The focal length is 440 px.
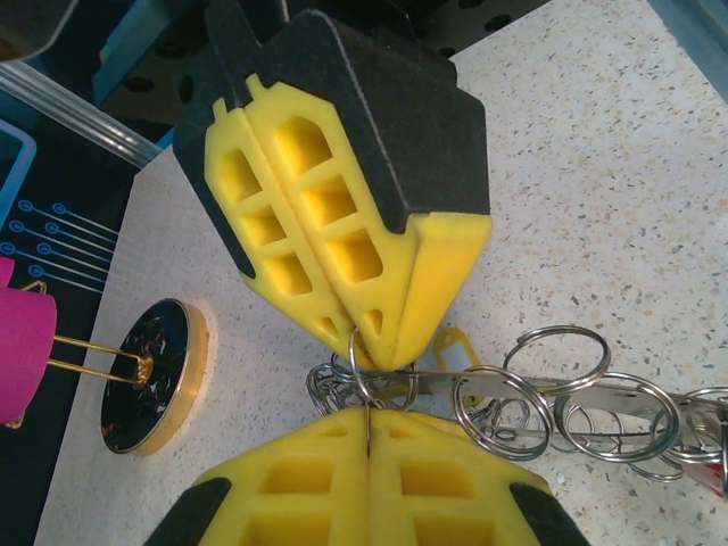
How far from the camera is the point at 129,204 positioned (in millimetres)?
735

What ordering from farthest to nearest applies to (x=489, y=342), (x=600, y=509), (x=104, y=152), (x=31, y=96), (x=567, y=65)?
(x=104, y=152)
(x=31, y=96)
(x=567, y=65)
(x=489, y=342)
(x=600, y=509)

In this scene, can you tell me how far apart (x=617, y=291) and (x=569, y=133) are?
10.6cm

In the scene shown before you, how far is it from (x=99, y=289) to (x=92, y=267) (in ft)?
0.115

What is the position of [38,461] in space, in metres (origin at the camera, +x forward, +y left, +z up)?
(0.522, 0.388, -0.225)

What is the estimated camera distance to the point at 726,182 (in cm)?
20.4

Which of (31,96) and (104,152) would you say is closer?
(31,96)

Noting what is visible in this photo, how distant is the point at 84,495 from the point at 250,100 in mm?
532

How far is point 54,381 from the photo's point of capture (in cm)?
56.5

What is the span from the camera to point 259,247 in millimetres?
98

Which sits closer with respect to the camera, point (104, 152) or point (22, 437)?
point (22, 437)

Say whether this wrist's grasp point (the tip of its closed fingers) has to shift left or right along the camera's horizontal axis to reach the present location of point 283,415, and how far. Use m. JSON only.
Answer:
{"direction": "left", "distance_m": 0.060}

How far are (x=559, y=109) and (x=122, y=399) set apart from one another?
0.463 metres

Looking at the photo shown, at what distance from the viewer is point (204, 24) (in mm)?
90

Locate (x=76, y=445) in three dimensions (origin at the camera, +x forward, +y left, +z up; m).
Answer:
(0.512, 0.336, -0.202)

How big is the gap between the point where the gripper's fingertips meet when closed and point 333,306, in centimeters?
2.8

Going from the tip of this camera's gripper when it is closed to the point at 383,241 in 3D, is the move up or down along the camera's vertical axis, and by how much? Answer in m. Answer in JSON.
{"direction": "up", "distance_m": 0.040}

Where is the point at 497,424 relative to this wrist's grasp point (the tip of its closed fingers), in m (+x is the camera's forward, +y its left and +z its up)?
(0.135, -0.068, -0.044)

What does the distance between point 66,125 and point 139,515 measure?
62.5 cm

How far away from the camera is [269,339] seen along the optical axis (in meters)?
0.368

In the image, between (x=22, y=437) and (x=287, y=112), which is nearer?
(x=287, y=112)

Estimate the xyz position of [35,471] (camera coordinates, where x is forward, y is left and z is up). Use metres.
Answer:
(0.516, 0.387, -0.235)

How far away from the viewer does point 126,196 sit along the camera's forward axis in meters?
0.756

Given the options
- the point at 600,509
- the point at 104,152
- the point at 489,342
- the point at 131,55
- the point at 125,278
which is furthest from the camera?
the point at 104,152

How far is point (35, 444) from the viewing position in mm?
526

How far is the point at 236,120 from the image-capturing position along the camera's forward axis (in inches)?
3.36

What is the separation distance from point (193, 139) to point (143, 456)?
415mm
